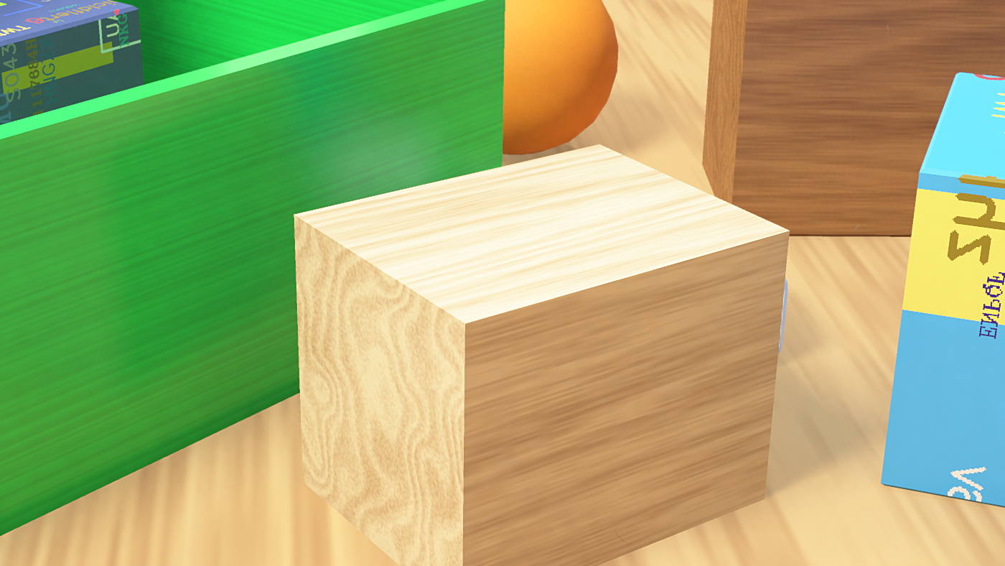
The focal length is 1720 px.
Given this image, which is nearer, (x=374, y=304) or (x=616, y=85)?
(x=374, y=304)

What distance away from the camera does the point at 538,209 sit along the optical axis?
1.044 feet

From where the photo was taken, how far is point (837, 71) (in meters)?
0.44

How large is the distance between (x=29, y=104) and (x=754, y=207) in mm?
187

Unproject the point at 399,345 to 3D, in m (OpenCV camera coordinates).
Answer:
(-0.018, 0.011, 0.292)

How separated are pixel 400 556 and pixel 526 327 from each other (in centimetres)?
5.5

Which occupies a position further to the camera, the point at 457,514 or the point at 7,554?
the point at 7,554

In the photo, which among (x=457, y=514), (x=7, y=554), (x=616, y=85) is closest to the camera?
(x=457, y=514)

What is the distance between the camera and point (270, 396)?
0.36 meters

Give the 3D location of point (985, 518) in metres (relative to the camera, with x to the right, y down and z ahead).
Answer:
(0.092, 0.045, 0.329)

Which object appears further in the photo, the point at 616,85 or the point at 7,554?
the point at 616,85

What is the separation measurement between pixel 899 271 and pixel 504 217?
0.520ft

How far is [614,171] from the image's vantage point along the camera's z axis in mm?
338

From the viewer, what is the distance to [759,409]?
32.4cm

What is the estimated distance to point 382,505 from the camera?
311 mm

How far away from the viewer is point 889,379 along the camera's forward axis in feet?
1.25

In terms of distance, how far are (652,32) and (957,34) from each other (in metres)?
0.21

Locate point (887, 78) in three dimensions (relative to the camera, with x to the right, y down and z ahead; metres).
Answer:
(0.098, -0.052, 0.439)

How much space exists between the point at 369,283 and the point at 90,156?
2.26 inches

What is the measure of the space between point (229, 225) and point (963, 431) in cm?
14.8

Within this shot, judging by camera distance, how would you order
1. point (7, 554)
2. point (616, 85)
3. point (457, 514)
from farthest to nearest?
point (616, 85)
point (7, 554)
point (457, 514)

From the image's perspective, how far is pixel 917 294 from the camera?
0.32 metres

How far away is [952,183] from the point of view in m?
0.31
